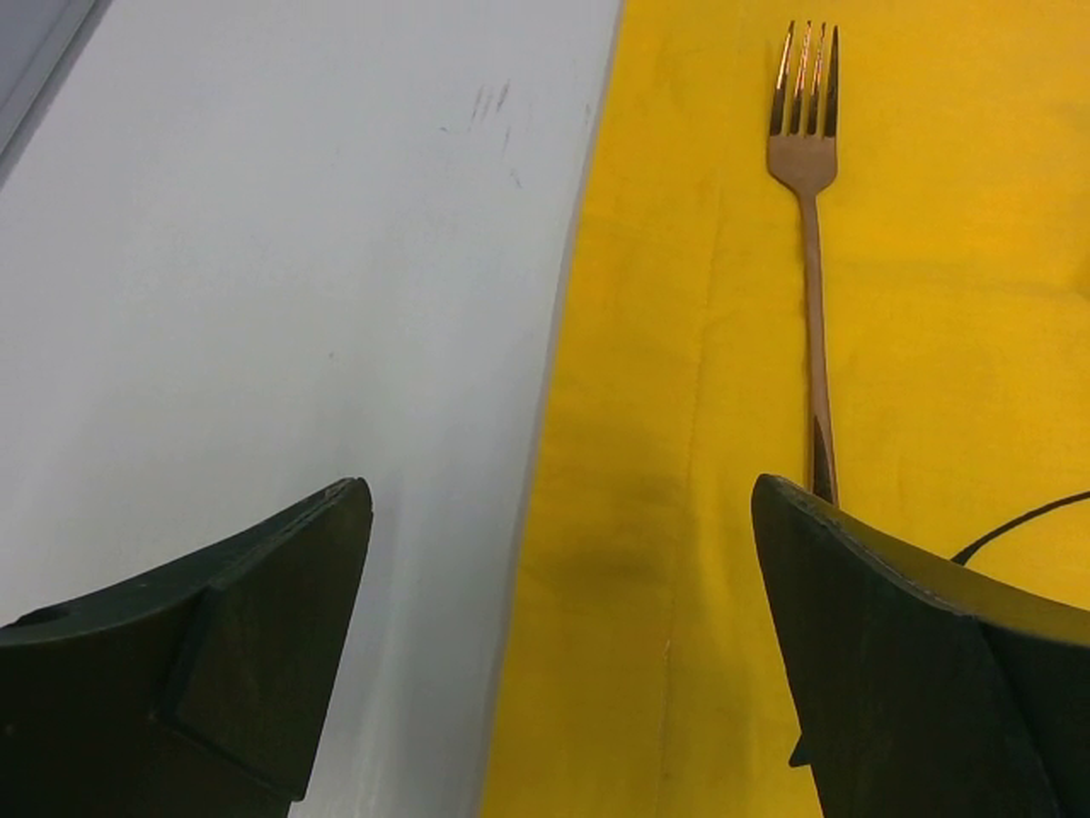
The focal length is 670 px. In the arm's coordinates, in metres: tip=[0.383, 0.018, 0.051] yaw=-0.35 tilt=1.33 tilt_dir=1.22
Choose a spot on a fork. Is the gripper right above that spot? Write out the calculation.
Fork: at (801, 157)
Spot straight below the gripper: (558, 535)
Gap right in the picture ≈ 0.083 m
Gap up in the picture ≈ 0.129 m
Picture right, in the arm's axes = (cos(yaw), sin(yaw)) = (cos(-0.35), sin(-0.35)) = (0.939, -0.343)
Picture up, in the arm's axes = (-sin(yaw), cos(yaw)) = (0.343, 0.939)
Move = gap right * picture right + gap up * picture up = 0.083 * (0.939, -0.343) + 0.129 * (0.343, 0.939) = (0.122, 0.093) m
Target = tip + move = (0.383, 0.018) + (0.122, 0.093) = (0.505, 0.111) m
Length of the move = sqrt(0.122^2 + 0.093^2) = 0.153 m
Lined up (within 0.02 m)? 0.153 >= 0.02, so no
